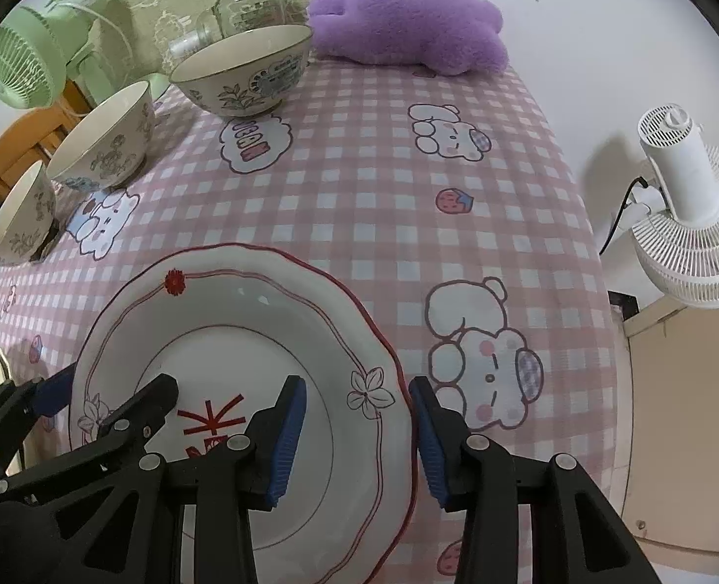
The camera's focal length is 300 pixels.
Prompt: Of the point at <493, 458> and the point at <218, 361>, which sits deeper in the scene?
Response: The point at <218, 361>, I'd say.

Prompt: Depth of the point at <426, 191> from the viewer in millimetres?
Response: 184 mm from the camera.

Prompt: Of the point at <283, 311> and the point at <546, 246>, which is a longer way from the camera?
Response: The point at <546, 246> is more distant.

Prompt: What is the distance between the camera and the point at <217, 303> in millimetres?
Response: Close to 135 mm.

